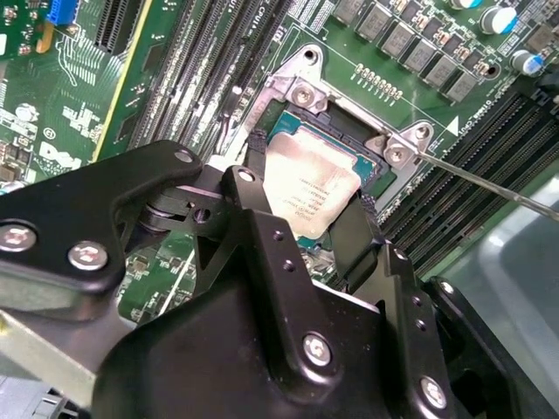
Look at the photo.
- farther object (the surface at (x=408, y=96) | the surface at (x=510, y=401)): the surface at (x=408, y=96)
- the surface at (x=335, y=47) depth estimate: 13.0 cm
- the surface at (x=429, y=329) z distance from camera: 8.5 cm
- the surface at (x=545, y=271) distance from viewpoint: 14.1 cm
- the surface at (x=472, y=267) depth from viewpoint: 17.0 cm
